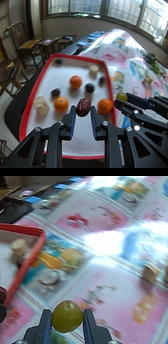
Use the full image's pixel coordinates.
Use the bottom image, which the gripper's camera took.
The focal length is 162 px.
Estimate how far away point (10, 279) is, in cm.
26.3
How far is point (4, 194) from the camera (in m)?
1.329
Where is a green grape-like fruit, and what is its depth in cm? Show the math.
Location: (67, 320)
Endpoints: (54, 329), (77, 306)
Span in the image = √((77 − 54)² + (329 − 306)²) = 33 px
Real span ≈ 2.4 cm
Distance = focal length × real span ÷ span in the image = 162 × 2.4 ÷ 33 = 11.8 cm
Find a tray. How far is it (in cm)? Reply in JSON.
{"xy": [31, 261], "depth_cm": 26.0}
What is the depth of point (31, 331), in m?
0.094
